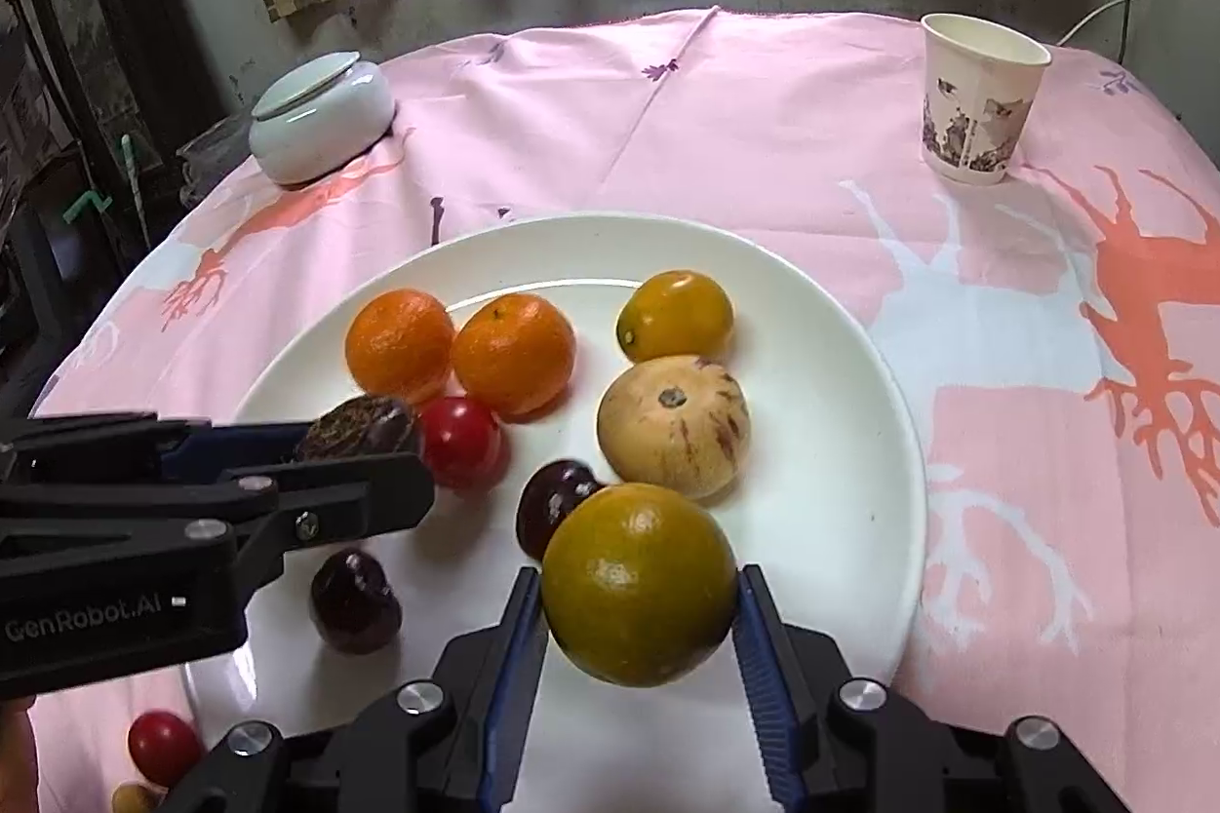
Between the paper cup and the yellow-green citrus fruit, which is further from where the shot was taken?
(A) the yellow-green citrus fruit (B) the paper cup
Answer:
(B) the paper cup
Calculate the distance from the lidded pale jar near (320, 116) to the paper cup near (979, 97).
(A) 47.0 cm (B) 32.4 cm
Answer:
(A) 47.0 cm
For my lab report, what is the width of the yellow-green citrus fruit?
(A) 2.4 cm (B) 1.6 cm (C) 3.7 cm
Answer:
(C) 3.7 cm
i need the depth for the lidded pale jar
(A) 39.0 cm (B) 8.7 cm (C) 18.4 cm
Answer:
(A) 39.0 cm
